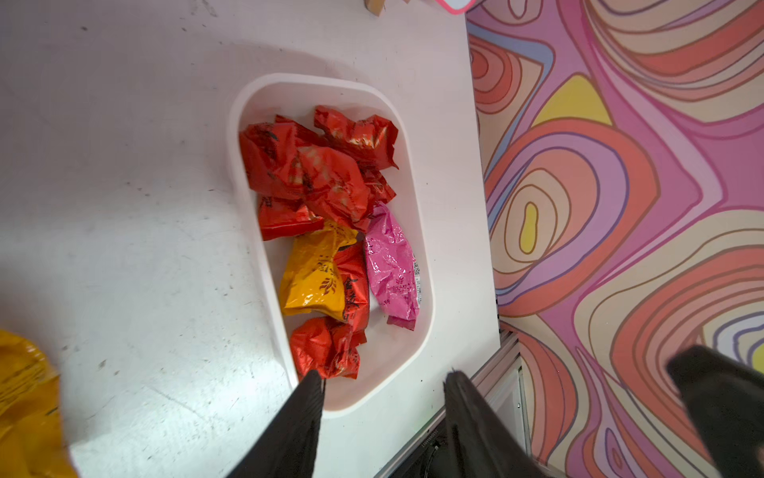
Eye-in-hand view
[INFO] width of the pink sachet in scene (inches): 2
[INFO] longest side of the pink sachet (inches): 5
[INFO] front-most of the red tea bag at (x=364, y=138), the pink sachet: red tea bag
